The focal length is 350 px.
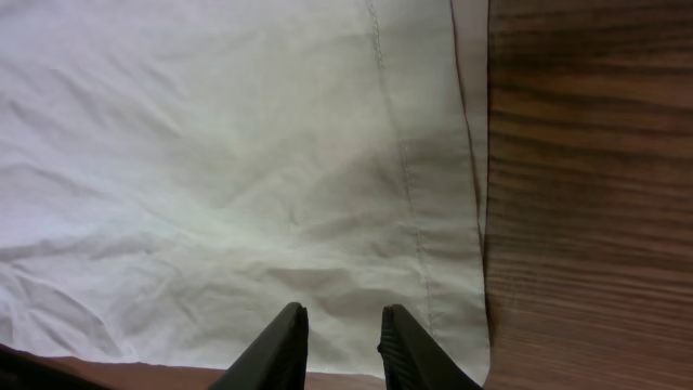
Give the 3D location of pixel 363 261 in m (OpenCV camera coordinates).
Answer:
(0.011, 0.036, 0.186)

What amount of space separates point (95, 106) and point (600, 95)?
235mm

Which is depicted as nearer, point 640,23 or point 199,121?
point 640,23

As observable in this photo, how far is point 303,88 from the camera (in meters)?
0.15

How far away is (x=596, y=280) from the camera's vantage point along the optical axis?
0.489 ft

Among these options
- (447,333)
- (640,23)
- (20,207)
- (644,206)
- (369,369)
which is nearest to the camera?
(640,23)

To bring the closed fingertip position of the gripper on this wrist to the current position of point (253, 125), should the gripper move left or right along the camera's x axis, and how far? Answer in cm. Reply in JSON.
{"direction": "left", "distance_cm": 4.2}

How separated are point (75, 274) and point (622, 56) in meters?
0.36

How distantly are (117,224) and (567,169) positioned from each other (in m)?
0.26

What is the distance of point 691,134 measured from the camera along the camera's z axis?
4.47 inches

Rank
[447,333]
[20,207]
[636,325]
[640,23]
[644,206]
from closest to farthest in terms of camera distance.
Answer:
[640,23] → [644,206] → [636,325] → [447,333] → [20,207]

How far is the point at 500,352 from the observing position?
0.19 metres

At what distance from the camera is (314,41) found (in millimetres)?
137

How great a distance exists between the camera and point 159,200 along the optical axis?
0.21 m

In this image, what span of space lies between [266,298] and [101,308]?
15.8 cm

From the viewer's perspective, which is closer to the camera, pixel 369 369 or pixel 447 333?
pixel 447 333

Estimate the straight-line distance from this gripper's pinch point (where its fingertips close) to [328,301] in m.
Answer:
0.12

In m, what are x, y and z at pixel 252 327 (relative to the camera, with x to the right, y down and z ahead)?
(-0.063, 0.093, 0.243)

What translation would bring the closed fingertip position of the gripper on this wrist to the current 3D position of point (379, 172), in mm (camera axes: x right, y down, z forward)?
(16, -44, 62)

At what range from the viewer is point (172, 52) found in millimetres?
160

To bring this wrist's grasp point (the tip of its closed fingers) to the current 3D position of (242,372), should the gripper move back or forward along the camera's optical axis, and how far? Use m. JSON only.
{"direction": "back", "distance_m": 0.037}

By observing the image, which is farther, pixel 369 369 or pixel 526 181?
pixel 369 369

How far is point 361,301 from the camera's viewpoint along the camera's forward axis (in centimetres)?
20.1

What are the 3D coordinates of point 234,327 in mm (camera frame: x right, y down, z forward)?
(-77, 95, 248)

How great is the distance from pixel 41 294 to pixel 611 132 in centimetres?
40.9

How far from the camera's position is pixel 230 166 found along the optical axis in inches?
7.17

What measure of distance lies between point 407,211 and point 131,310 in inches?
9.48
